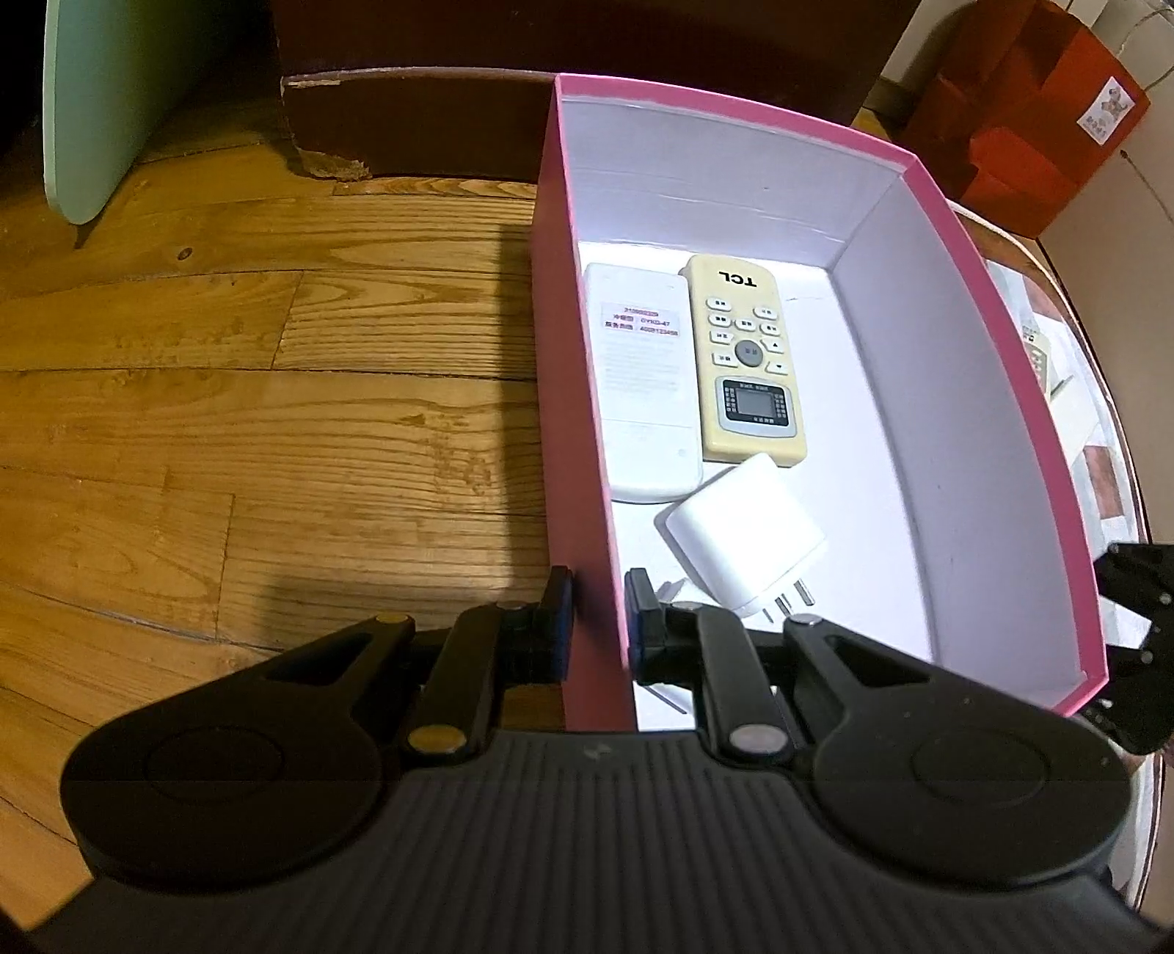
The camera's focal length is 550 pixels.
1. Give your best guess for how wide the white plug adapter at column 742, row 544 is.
55 mm
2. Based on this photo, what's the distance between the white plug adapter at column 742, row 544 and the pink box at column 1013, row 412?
144 mm
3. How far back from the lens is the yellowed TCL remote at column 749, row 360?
263 mm
